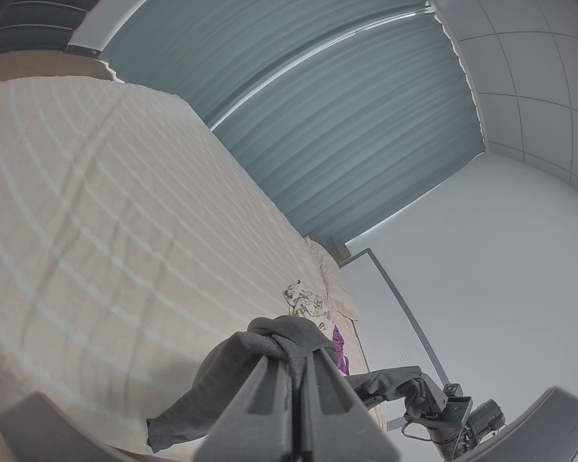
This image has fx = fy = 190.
(1) Can you measure point (271, 339) to point (175, 114)? Measure in inches.
Solution: 46.7 inches
(2) What's the camera depth reading for point (271, 339)? Measure in inches.
Solution: 3.3 inches
(3) Range to point (158, 96)? Measure in inches.
Solution: 29.9 inches
(4) Is point (175, 114) nearer to the camera than point (370, 319), or the other way round?
Solution: Point (175, 114)
(5) How far is point (316, 90) from point (239, 269)? Measure in inches.
Solution: 61.2 inches
(6) From the camera, how far is point (239, 269)? Measure in inches.
Solution: 23.5 inches
(7) How far is point (343, 202) from where the picture was taken? Measure in inches.
Solution: 74.2 inches
(8) Estimate how far from the lens point (316, 90) is. Measure in inches.
Solution: 53.2 inches
